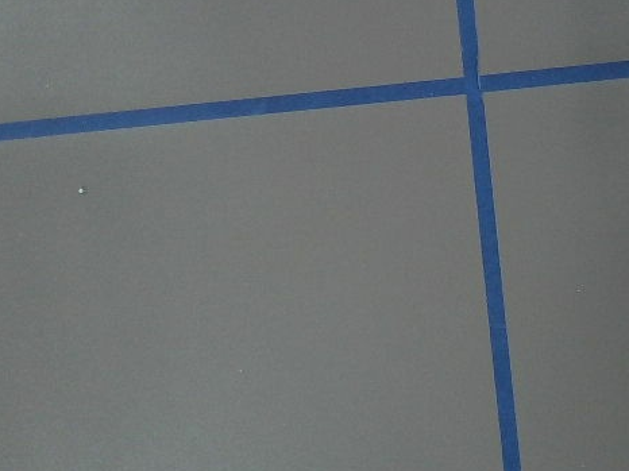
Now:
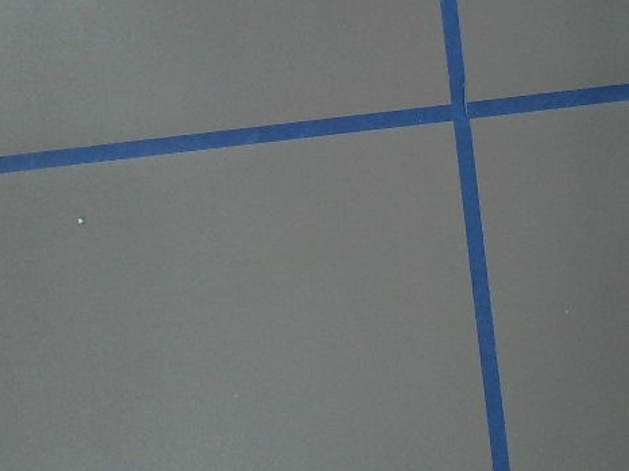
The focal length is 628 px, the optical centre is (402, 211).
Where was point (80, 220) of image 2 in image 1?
[81, 190]
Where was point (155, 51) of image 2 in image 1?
[161, 19]
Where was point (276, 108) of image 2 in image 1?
[283, 79]
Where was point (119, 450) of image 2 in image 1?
[118, 427]
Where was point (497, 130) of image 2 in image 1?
[510, 104]
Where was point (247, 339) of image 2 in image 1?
[251, 315]
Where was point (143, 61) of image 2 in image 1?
[148, 28]
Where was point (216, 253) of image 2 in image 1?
[221, 226]
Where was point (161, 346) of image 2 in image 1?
[163, 321]
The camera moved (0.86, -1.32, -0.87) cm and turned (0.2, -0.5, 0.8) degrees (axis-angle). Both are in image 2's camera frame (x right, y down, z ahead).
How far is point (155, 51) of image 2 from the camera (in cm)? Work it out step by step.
Same point in image 1: (161, 19)
Lens distortion: small
Corrected for the turn = (161, 19) rotated by (-0.2, 0.5, -0.8) degrees = (165, 25)
Shift in y = 25 − 51 = -26 px
Pixels from centre = 25 − 211 = -186 px
Depth = (focal length × move down − pixels from centre × move ahead) / shift = (628 × (-1.32) − (-186) × (-0.87)) / (-26) = (-828.96 − 161.82) / (-26) = -990.78 / (-26) = 38.1 cm
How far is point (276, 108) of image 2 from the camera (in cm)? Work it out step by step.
Same point in image 1: (283, 79)
Lens distortion: small
Corrected for the turn = (283, 79) rotated by (-0.2, 0.5, -0.8) degrees = (287, 83)
Shift in y = 83 − 108 = -25 px
Pixels from centre = 83 − 211 = -128 px
Depth = (focal length × move down − pixels from centre × move ahead) / shift = (628 × (-1.32) − (-128) × (-0.87)) / (-25) = (-828.96 − 111.36) / (-25) = -940.32 / (-25) = 37.6 cm
